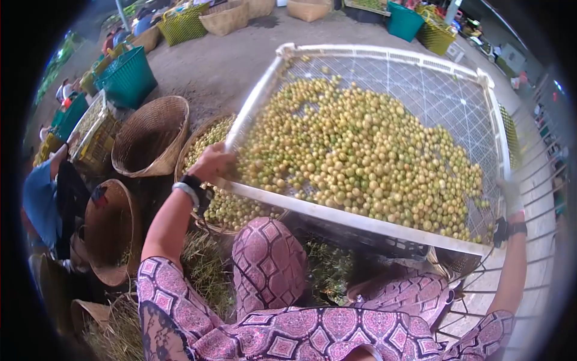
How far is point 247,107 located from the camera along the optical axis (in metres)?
0.52

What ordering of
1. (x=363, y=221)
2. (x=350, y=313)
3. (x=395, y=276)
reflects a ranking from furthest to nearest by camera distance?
(x=395, y=276)
(x=363, y=221)
(x=350, y=313)

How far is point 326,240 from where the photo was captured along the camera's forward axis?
2.414ft

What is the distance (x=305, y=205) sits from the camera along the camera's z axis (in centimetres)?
36.7

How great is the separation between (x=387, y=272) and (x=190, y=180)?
2.368ft

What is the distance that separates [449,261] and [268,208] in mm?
1007

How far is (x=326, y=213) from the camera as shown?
35.1cm

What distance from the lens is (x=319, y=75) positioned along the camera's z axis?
53.6cm

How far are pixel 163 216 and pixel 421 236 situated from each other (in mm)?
492

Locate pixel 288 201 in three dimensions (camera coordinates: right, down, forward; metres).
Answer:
(0.000, 0.042, 0.376)

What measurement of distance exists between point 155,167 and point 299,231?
2.358 ft

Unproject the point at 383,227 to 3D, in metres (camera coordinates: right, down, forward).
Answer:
(0.179, 0.087, 0.309)

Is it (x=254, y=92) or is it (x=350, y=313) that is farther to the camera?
(x=254, y=92)

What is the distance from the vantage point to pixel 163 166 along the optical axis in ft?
2.34

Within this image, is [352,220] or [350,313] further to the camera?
[352,220]

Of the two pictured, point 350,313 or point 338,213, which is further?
point 338,213

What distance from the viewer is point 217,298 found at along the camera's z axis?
572 mm

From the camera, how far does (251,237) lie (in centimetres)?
33.0

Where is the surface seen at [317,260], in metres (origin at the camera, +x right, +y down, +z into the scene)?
(0.115, 0.327, 0.703)

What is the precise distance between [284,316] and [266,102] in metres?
0.54

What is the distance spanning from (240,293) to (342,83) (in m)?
0.62

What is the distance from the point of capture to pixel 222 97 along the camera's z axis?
1.07 meters

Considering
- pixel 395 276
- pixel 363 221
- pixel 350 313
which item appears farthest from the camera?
pixel 395 276
